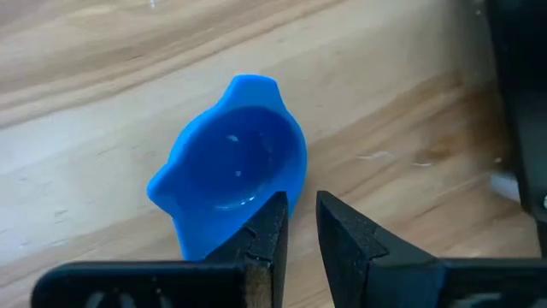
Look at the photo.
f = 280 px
Estimate the depth separation of point <312, 165> relative to point <245, 248>. Give it in centimeters.
Answer:
6.6
Estimate the depth separation of point <371, 200> relative to point <361, 245>. Give it in centimeters.
Answer:
7.2
Guess how far point <256, 198> is from the lens. Give it in centimeters.
Answer:
11.6
How far is point <273, 68> from me, looking through this camera (centimeters)?
Answer:
11.7
How far off is point <361, 245> from point <273, 68> (centimeters)?
Answer:
8.1
